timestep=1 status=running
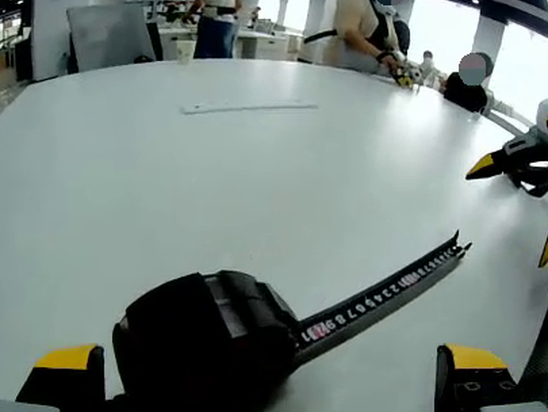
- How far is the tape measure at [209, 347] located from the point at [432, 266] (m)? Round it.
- 0.23 m
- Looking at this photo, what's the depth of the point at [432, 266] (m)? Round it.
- 0.24 m
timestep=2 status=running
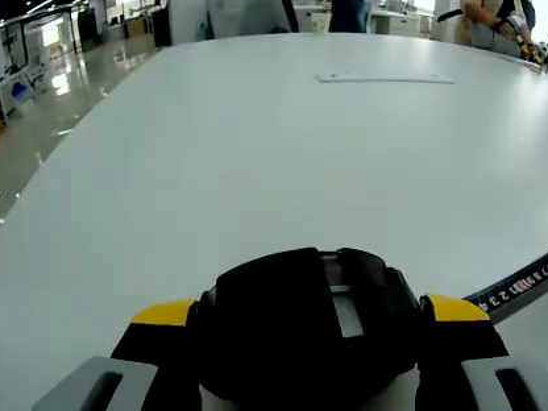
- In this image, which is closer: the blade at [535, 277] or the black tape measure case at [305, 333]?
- The black tape measure case
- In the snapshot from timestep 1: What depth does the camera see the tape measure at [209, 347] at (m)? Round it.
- 0.09 m
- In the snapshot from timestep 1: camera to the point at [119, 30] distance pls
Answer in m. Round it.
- 0.93 m
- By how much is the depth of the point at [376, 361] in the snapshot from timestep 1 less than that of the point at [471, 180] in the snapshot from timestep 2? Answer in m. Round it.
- 0.06 m
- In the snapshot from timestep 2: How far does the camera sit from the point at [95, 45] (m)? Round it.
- 4.34 m
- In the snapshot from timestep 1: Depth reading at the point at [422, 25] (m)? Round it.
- 4.18 m
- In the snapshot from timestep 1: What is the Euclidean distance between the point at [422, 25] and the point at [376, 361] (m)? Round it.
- 6.08 m
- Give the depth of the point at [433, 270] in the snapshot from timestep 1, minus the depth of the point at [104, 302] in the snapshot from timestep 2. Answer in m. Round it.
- 0.07 m
